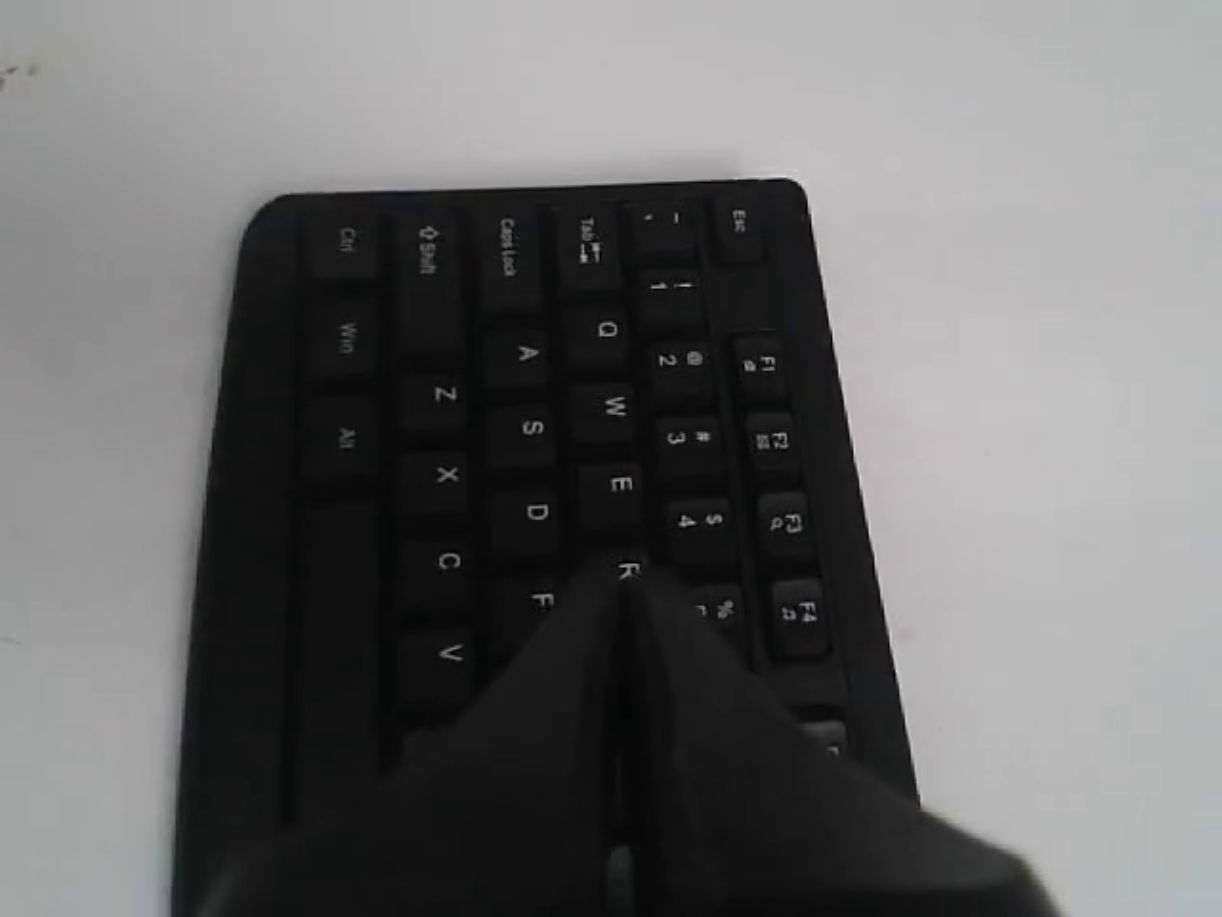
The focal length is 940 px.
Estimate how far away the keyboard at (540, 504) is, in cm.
20.1
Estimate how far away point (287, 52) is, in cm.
25.1
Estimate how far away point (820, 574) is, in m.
0.20
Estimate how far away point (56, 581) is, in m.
0.20
